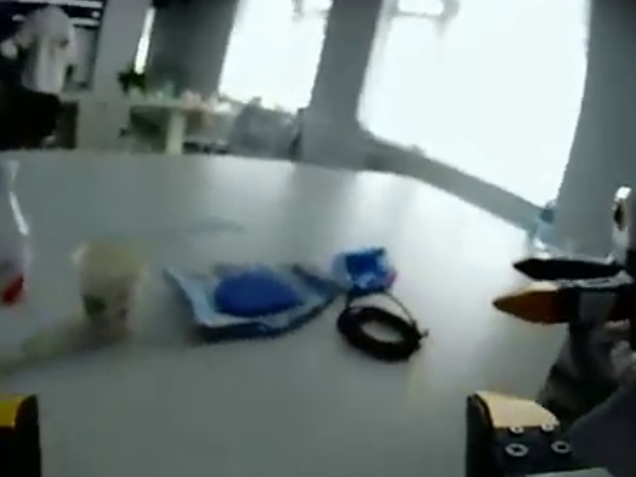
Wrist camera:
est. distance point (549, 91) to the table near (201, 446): 259 centimeters
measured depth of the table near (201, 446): 24 centimeters
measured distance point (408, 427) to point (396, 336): 16 centimeters
